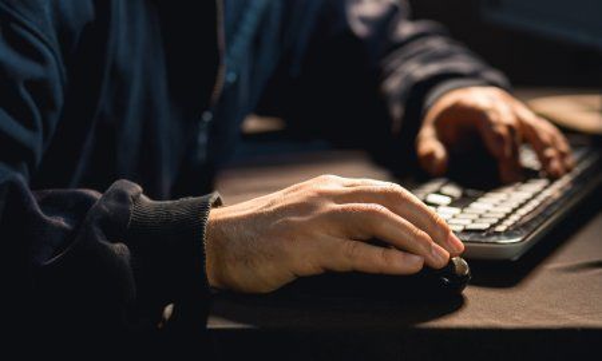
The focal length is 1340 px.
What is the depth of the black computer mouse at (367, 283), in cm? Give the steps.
Opposite edges: (286, 290), (469, 268)
Physical span ≈ 12.1 cm
Span in the image = √((469 - 286)² + (290 - 268)²) = 184 px
Distance = focal length · physical span / span in the image = 1340 · 12.1 / 184 = 88.1 cm
